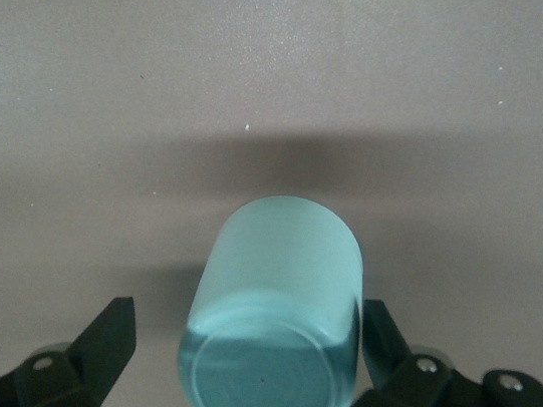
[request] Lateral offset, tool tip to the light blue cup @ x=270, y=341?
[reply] Right 8 millimetres
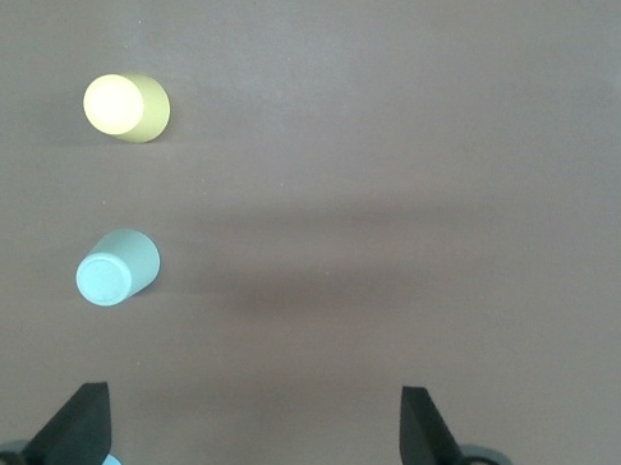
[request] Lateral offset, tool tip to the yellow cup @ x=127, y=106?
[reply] Left 143 millimetres
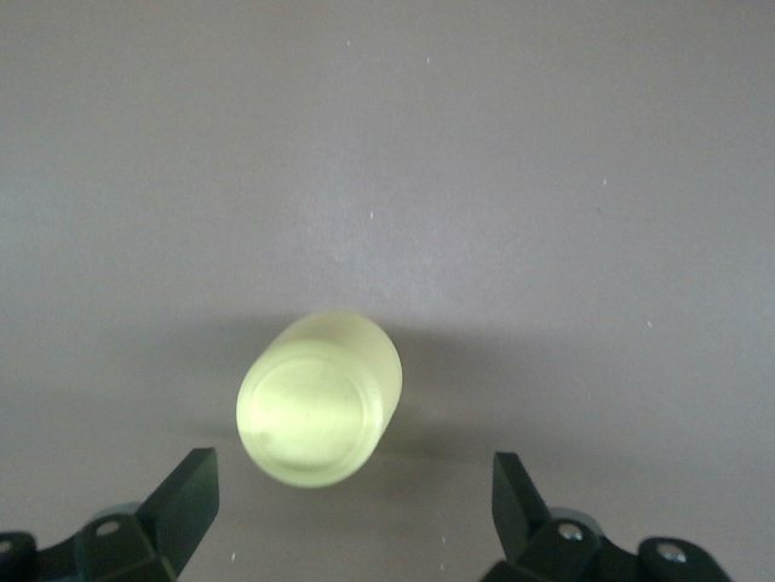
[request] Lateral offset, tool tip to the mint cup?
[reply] Left 15 millimetres
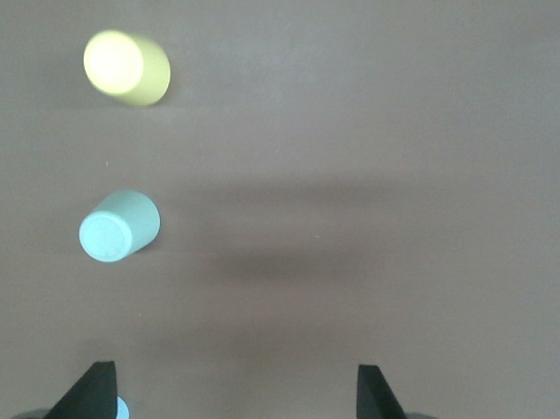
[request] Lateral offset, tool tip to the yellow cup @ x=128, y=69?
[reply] Left 117 millimetres
